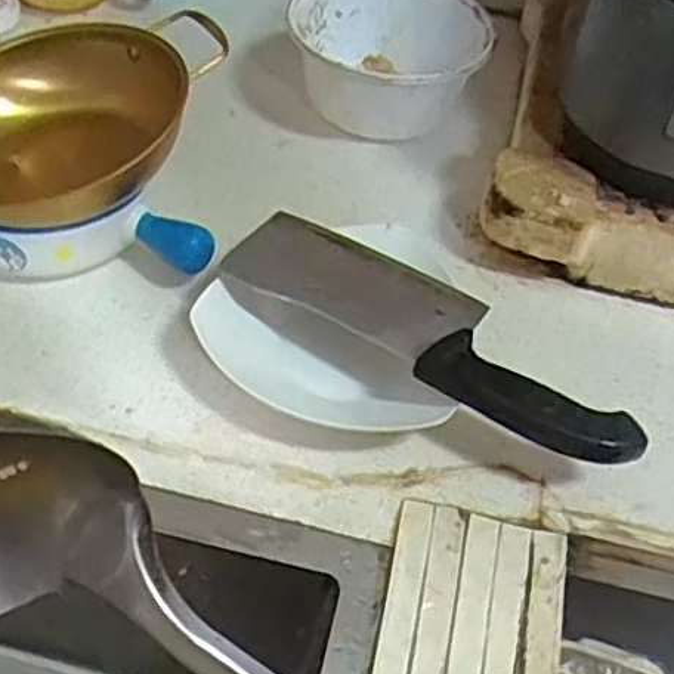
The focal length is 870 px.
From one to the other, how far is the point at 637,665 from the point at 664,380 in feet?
0.60

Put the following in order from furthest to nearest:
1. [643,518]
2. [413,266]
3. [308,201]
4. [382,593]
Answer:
[308,201], [413,266], [643,518], [382,593]

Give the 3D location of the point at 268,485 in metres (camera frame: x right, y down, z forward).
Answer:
(-0.040, 0.086, 0.502)

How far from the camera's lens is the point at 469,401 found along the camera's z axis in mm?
500

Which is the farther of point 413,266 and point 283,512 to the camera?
point 413,266

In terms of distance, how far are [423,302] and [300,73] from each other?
0.28 metres

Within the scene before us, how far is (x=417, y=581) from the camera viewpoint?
0.47 m

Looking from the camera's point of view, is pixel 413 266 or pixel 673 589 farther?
pixel 413 266

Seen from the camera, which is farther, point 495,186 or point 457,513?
point 495,186

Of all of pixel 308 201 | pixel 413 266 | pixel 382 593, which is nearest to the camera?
pixel 382 593

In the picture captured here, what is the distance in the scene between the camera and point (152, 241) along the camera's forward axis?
590mm

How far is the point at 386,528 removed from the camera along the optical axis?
0.49 metres

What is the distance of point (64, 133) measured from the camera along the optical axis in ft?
2.05

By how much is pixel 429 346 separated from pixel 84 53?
324 mm

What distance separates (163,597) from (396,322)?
1.037 ft

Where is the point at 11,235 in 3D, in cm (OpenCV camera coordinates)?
(-20.9, -6.5, 55.6)

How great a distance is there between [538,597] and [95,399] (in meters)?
0.28

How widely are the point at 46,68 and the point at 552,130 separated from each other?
1.196 ft

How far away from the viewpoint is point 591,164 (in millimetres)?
619

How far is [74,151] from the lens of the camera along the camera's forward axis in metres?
0.63

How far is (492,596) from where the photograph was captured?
1.542ft

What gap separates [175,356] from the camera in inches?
22.33

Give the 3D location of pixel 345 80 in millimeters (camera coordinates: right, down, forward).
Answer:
(6, -197, 672)
